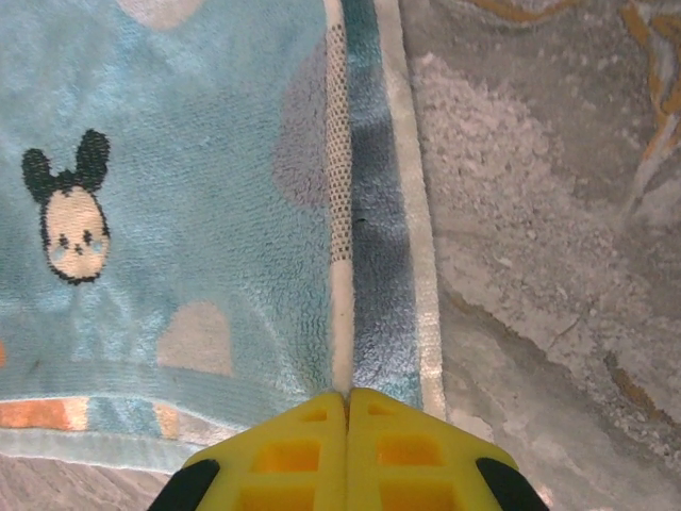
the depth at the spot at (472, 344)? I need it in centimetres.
11.3 centimetres from the camera.

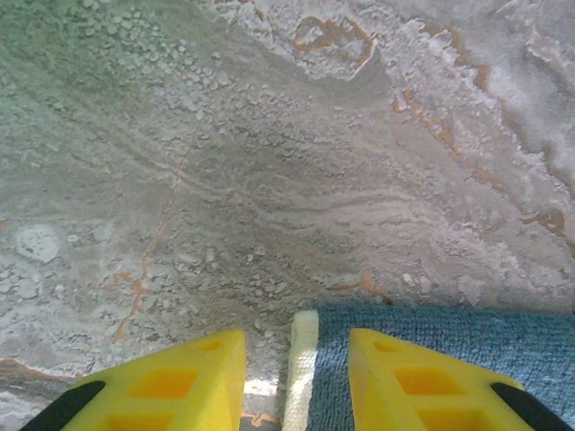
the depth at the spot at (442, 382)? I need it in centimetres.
6.9 centimetres from the camera.

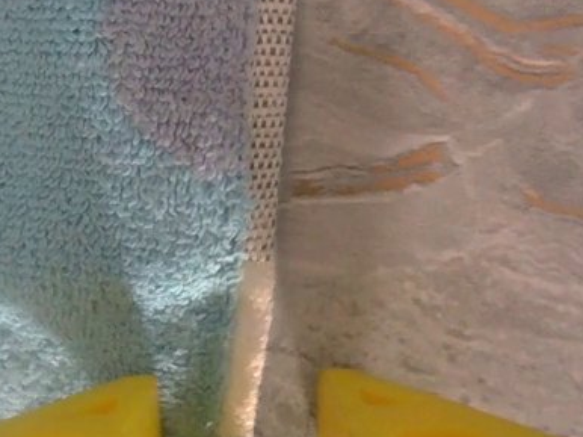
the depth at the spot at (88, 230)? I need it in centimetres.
8.9 centimetres from the camera.

